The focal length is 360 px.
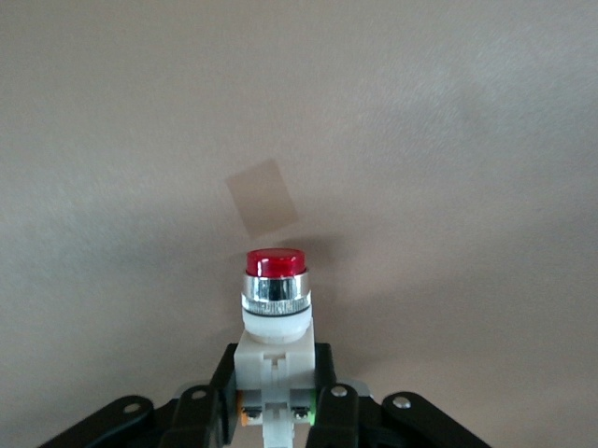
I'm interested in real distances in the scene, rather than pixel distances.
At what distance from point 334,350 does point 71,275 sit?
12.6cm

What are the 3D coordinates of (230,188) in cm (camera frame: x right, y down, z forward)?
(-3.1, -1.7, 15.8)

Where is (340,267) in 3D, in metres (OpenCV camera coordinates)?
(0.017, 0.018, 0.163)

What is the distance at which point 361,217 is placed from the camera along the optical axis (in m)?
0.159

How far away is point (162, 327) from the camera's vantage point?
6.58 inches

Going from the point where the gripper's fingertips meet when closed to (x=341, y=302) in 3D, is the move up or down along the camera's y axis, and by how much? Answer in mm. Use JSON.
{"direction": "up", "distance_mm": 28}

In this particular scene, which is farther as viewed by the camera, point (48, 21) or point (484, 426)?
point (484, 426)

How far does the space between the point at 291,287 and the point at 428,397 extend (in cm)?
9.3

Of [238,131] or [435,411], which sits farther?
[238,131]

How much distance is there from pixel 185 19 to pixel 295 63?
0.049 metres

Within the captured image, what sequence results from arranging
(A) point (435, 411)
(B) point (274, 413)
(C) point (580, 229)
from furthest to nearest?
(C) point (580, 229), (B) point (274, 413), (A) point (435, 411)

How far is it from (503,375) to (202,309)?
0.145m

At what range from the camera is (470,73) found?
0.150 meters

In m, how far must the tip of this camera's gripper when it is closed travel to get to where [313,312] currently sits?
0.028

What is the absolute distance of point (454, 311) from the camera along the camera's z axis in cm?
16.5

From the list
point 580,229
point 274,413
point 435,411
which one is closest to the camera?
point 435,411

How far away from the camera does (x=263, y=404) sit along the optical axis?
13.5cm

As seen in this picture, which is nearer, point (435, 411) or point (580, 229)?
point (435, 411)

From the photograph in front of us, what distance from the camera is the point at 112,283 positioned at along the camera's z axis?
0.164 meters

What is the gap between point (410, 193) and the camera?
15.8 cm

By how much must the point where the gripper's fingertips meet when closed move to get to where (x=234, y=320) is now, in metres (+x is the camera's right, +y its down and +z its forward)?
(-0.020, -0.020, 0.002)

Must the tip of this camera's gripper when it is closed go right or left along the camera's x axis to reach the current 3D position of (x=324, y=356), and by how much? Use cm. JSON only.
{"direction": "right", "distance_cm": 1.9}

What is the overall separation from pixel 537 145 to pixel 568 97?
23 mm

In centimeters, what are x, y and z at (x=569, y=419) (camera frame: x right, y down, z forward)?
(12.8, 9.2, 17.3)

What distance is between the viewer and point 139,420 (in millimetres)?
106

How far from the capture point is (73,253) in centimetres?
16.2

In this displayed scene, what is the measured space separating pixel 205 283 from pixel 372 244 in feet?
0.254
